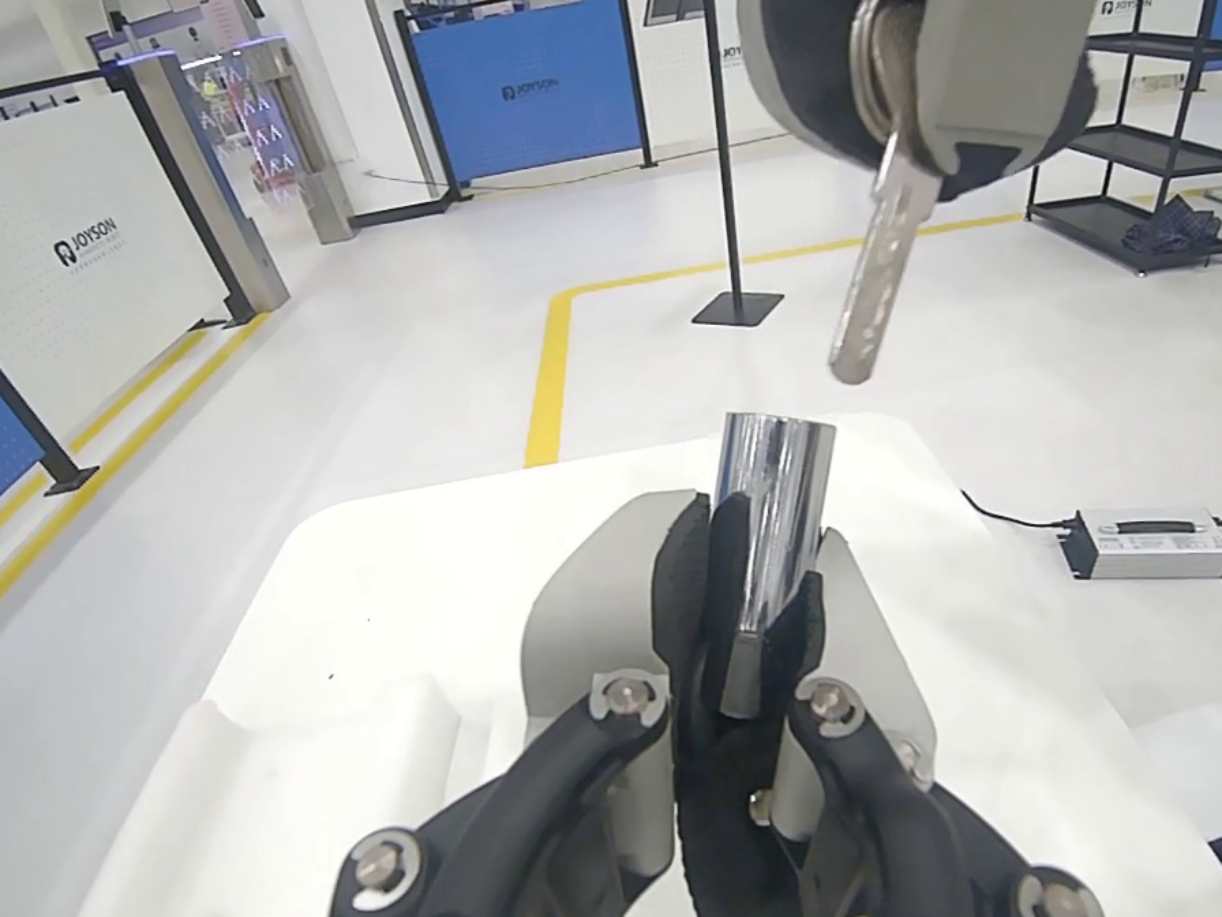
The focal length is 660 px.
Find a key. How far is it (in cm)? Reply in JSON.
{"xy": [908, 188], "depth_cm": 9.8}
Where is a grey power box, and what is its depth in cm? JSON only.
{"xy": [1144, 543], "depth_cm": 121.7}
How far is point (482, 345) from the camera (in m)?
2.585
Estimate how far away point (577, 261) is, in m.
3.250
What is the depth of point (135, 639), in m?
1.490
